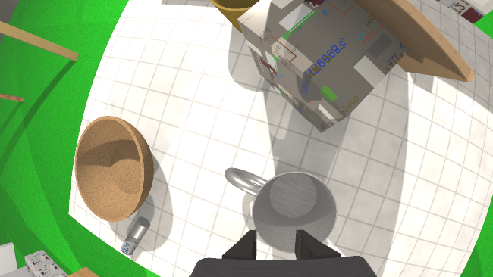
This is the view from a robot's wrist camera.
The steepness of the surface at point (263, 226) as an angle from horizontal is 86 deg.
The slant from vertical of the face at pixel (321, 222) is 4 deg.
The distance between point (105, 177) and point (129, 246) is 11.1 centimeters.
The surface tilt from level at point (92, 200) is 81 deg.
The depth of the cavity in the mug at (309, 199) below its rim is 8.6 centimeters.
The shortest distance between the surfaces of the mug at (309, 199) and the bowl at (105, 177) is 9.5 centimeters.
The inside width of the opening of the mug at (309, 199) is 6.9 centimeters.
